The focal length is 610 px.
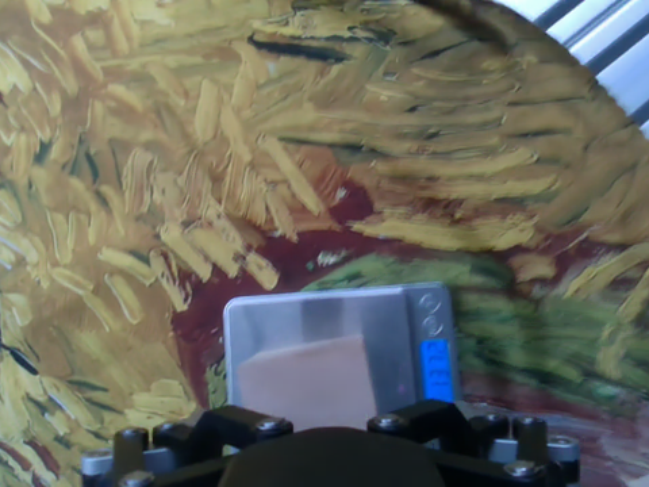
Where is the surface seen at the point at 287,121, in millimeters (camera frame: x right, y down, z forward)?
(-22, -73, 362)

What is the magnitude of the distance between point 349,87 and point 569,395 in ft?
0.708

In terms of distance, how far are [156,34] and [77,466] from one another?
0.833ft

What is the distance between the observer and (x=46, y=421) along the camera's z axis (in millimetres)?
349

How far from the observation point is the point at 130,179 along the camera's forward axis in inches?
14.29

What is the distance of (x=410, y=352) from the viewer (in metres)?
0.332

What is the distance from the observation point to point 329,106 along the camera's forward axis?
14.25 inches

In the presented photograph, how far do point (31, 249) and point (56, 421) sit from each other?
99mm

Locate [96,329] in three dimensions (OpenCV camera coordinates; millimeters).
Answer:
(-130, 49, 354)

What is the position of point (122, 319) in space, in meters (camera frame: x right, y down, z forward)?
(-0.115, 0.044, 0.354)

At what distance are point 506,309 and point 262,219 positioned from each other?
14.8cm

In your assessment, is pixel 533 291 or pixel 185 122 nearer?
pixel 533 291

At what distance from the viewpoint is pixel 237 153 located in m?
0.362

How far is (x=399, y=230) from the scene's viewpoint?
0.351 meters

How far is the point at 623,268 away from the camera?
1.122 feet

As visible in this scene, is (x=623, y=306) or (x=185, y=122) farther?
(x=185, y=122)

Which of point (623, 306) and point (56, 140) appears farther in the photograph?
point (56, 140)

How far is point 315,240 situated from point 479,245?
0.094 m

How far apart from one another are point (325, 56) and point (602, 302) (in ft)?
0.703

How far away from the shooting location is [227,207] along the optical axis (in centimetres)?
35.8

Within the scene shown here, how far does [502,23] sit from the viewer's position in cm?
36.1
